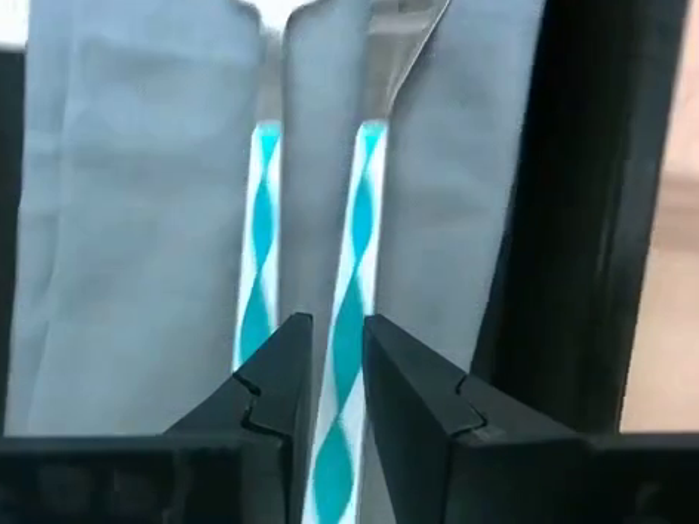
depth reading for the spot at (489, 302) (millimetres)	127
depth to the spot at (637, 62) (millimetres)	105
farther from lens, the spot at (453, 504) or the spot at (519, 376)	spot at (519, 376)
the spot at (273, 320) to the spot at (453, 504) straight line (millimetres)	67
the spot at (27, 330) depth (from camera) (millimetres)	127
